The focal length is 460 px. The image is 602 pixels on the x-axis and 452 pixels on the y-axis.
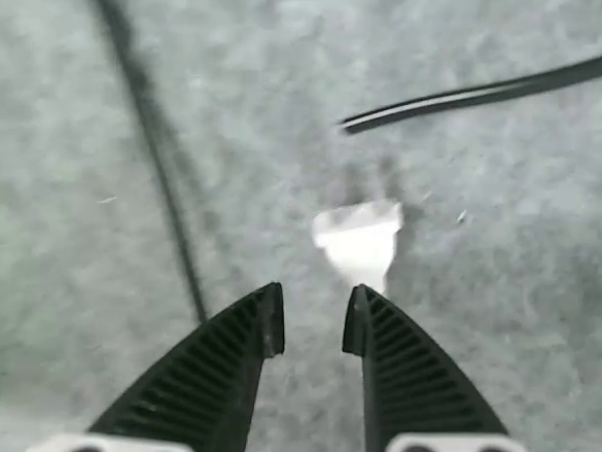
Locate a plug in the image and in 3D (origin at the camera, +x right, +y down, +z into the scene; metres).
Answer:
(358, 240), at (0.018, 0.005, 0.145)

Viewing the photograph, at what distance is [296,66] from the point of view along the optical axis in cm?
12.3

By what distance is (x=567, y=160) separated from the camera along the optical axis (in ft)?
0.396

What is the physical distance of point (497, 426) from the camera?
0.256 feet

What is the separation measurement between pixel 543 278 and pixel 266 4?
0.111 meters

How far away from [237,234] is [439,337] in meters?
0.077

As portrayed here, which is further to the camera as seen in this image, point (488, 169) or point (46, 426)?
point (46, 426)

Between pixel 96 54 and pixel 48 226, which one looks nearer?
pixel 96 54

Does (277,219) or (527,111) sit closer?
(527,111)

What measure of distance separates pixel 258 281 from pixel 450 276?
64 millimetres

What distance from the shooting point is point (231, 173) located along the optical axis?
143 millimetres

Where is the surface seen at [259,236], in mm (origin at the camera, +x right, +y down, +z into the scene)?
(-13, 3, 152)

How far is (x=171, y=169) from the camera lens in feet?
0.480

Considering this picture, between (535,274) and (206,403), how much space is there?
104 millimetres

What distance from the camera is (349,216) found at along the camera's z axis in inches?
5.57

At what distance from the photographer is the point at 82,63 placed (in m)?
0.136

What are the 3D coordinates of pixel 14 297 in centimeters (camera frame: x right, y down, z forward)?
(-11.1, 2.8, 18.6)

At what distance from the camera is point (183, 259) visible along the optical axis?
6.40 inches
